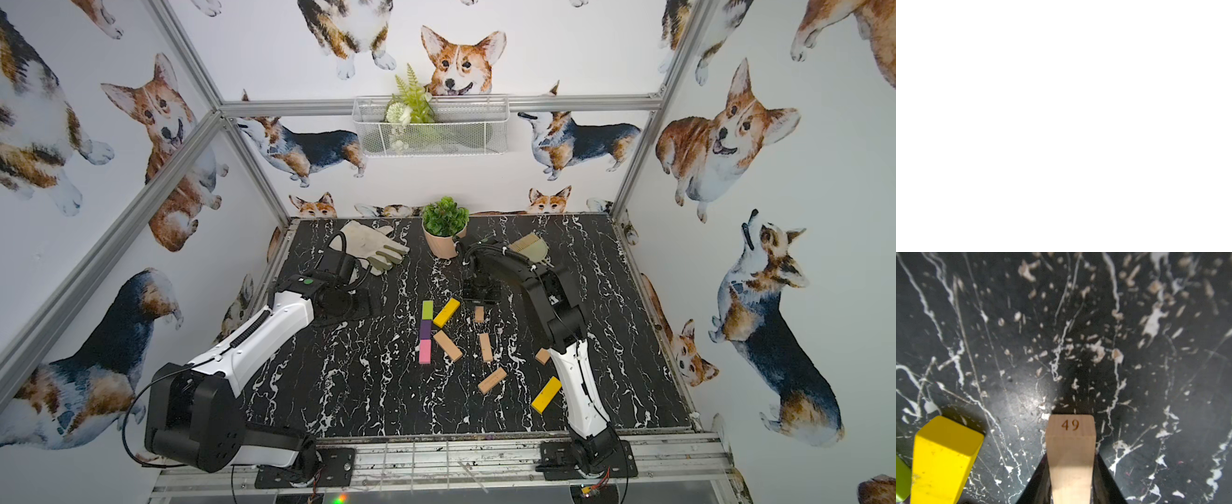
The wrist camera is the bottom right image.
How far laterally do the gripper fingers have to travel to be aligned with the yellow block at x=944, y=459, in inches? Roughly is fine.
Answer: Measured left/right from the fingertips, the yellow block at x=944, y=459 sits 3 inches left.
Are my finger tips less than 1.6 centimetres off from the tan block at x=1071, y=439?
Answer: No
